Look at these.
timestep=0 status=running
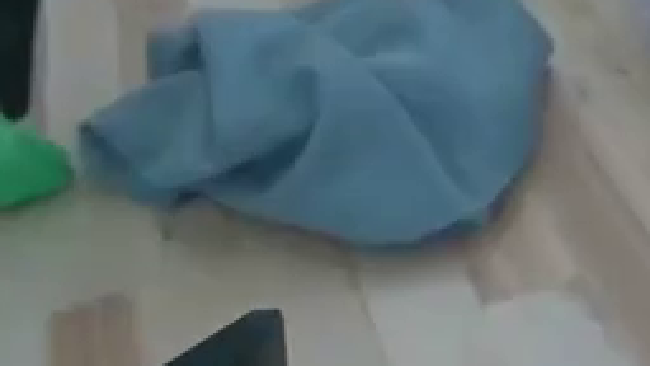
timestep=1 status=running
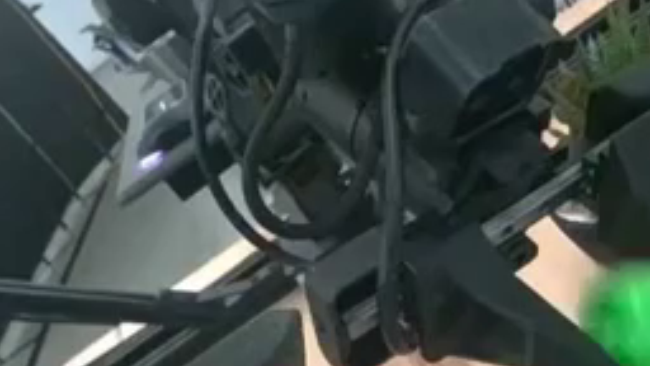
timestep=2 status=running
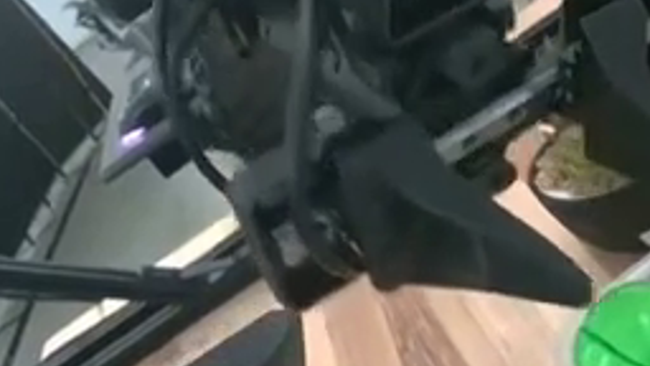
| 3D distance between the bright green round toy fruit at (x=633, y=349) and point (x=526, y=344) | 0.19 m |
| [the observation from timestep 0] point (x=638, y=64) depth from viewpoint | 0.41 m |
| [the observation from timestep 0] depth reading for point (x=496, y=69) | 0.37 m |
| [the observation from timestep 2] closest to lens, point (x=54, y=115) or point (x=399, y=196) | Point (x=399, y=196) |
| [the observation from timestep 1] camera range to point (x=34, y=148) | 5.00 m |
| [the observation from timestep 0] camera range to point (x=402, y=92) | 0.36 m |
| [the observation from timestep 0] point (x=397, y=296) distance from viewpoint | 0.34 m |
